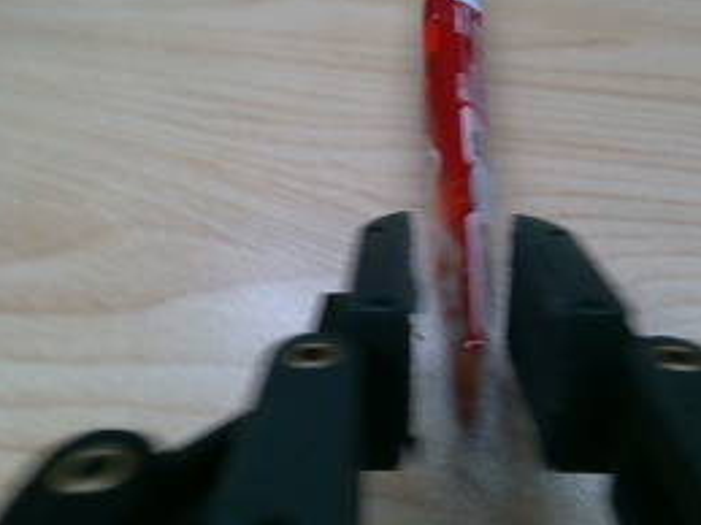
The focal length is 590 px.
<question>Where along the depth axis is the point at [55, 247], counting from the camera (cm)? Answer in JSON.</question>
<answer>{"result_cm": 14.9}</answer>
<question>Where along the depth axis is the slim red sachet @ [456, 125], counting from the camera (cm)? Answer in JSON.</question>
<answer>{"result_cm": 12.2}</answer>
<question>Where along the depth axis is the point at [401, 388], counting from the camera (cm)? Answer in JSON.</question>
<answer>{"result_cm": 7.8}</answer>
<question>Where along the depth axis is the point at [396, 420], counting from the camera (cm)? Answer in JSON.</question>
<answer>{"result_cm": 7.9}</answer>
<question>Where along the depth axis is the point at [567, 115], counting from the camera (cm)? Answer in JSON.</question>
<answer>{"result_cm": 15.0}</answer>
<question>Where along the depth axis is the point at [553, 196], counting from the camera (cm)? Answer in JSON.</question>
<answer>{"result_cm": 13.7}</answer>
